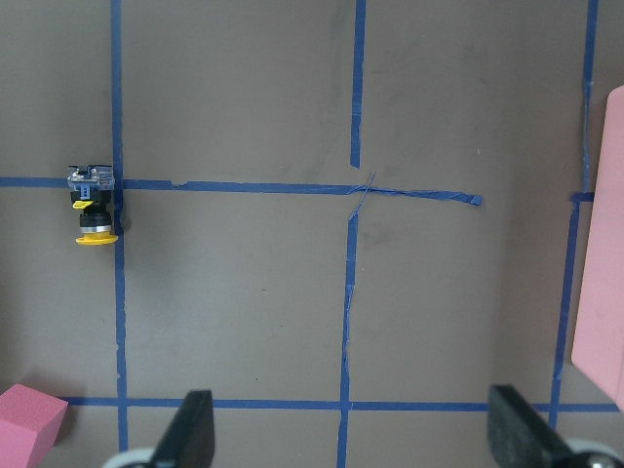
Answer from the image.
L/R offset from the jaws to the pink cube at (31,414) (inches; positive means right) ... -11.7
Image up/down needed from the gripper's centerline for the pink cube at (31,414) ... down
